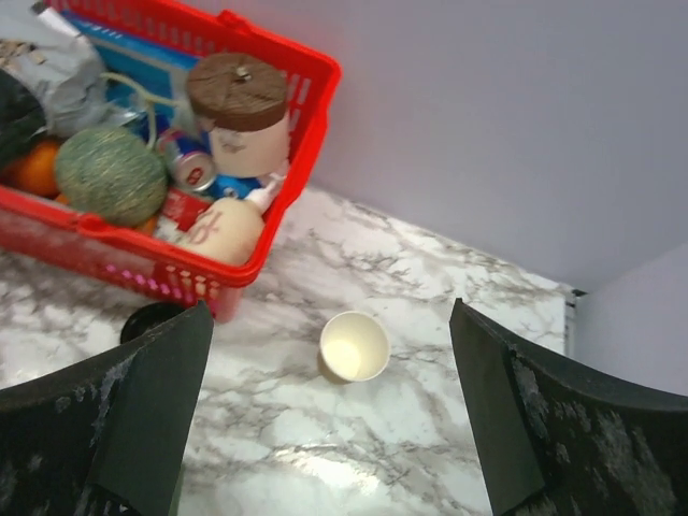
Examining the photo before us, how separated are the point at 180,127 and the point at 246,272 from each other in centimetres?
30.2

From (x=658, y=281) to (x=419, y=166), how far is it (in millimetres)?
399

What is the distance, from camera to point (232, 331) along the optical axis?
57.6cm

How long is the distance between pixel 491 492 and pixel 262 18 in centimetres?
54.7

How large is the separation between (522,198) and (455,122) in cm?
16.6

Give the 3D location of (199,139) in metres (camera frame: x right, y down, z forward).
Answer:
(-0.183, -0.150, 0.522)

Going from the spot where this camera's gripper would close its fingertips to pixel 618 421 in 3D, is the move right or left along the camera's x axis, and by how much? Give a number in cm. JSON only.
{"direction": "right", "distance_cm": 4.4}

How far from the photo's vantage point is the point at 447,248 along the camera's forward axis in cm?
73.1

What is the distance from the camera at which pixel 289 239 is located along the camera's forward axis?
0.663 meters

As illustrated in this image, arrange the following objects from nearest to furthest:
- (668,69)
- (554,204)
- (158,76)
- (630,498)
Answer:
(630,498), (668,69), (158,76), (554,204)

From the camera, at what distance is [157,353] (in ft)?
0.350

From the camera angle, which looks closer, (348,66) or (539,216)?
(348,66)

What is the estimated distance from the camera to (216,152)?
0.513m

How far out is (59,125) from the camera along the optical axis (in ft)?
1.619

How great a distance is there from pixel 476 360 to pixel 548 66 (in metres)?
0.454

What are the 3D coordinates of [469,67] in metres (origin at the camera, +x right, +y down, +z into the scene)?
(0.141, -0.223, 0.484)

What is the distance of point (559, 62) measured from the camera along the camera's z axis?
452 mm

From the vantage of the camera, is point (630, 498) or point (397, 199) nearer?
point (630, 498)

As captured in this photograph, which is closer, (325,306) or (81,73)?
(81,73)

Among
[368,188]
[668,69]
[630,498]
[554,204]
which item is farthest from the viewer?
[368,188]

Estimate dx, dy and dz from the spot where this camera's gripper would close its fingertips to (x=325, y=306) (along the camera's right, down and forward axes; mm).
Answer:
(-26, 49, 477)

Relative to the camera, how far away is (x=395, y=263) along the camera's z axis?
0.691 metres

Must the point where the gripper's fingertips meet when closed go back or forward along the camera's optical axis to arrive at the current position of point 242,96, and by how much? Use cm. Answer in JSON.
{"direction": "forward", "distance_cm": 31.8}

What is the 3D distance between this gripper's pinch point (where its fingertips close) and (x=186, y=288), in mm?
356

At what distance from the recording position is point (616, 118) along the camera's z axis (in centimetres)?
48.5

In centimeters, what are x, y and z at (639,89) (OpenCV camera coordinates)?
(31.7, -18.5, 45.2)

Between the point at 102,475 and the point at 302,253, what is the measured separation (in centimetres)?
57.8
